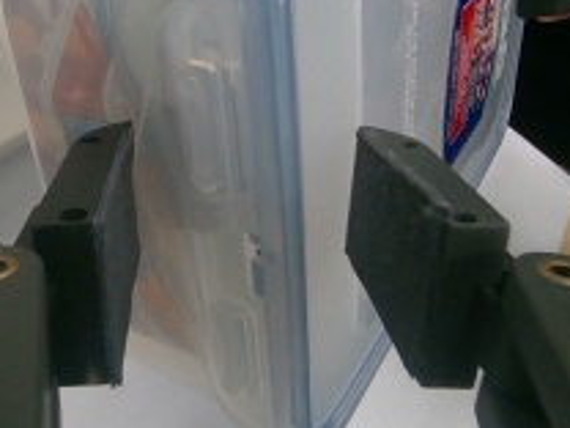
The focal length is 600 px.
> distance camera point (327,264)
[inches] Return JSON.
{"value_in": 5}
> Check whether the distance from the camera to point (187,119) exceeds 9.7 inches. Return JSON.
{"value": false}
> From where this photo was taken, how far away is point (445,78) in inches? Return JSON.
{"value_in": 8}
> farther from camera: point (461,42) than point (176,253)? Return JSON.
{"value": true}
